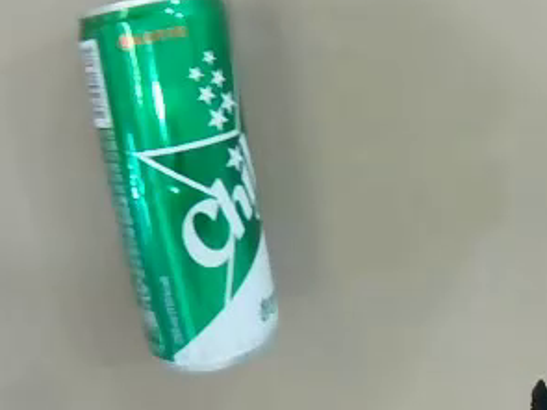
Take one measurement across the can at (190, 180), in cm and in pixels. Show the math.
Real size ~ 4.9 cm
Edge pixels: (113, 195), (254, 169)
Apparent size = sqrt((254 - 113)**2 + (195 - 169)**2) = 143 px
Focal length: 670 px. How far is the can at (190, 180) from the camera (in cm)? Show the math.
Depth = focal length * real size / apparent size = 670 * 4.9 / 143 = 23.0 cm
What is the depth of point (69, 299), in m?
0.277
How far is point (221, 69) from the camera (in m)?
0.211
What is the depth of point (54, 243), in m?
0.268
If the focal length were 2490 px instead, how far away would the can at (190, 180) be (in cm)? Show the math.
Depth = focal length * real size / apparent size = 2490 * 4.9 / 143 = 85.3 cm
